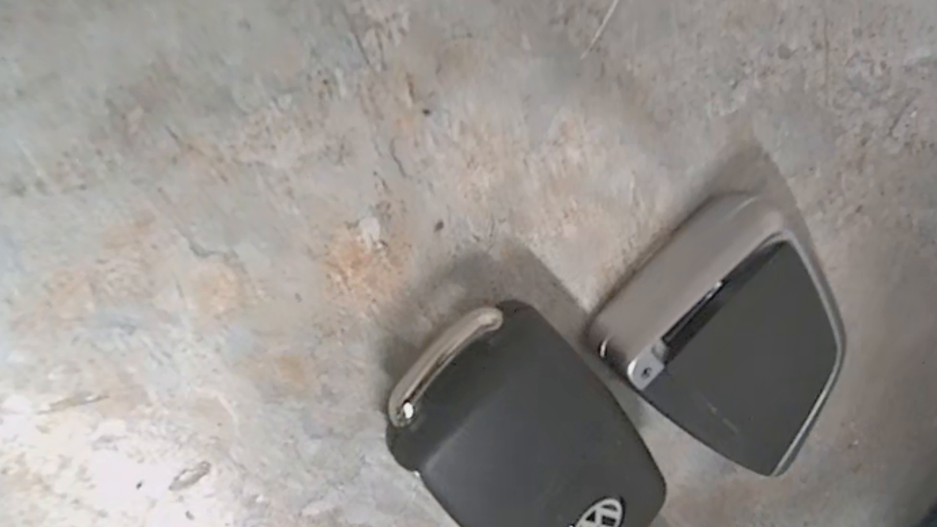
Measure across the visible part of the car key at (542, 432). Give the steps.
Real span ≈ 3.2 cm
Opposite edges: (454, 521), (599, 376)
Span in the image = √((599 - 454)² + (521 - 376)²) = 205 px
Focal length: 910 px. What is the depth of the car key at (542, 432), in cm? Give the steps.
Depth = focal length × real span / span in the image = 910 × 3.2 / 205 = 14.2 cm
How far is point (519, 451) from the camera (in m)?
0.146
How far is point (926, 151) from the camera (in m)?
0.195
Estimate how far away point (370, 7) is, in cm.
11.3
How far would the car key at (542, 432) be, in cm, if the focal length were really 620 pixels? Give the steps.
Depth = focal length × real span / span in the image = 620 × 3.2 / 205 = 9.7 cm
